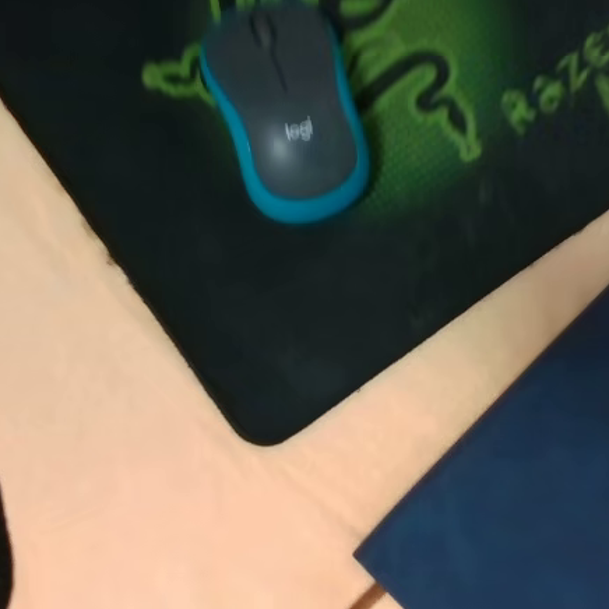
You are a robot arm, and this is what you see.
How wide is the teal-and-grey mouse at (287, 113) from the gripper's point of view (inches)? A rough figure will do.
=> 2 inches.
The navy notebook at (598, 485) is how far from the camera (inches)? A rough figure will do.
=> 15 inches.
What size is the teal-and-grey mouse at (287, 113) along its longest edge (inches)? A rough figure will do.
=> 4 inches.
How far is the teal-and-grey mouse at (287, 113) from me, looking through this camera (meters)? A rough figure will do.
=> 0.34 meters.
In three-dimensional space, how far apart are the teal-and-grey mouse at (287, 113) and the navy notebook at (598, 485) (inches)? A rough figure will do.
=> 8 inches.
